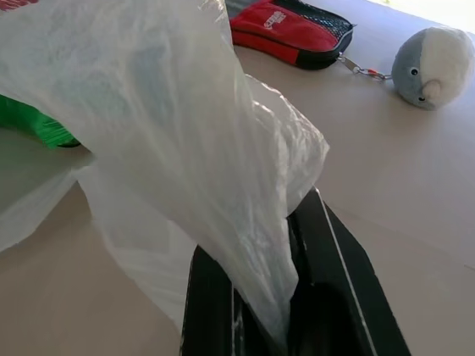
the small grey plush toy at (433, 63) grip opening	6.9 cm
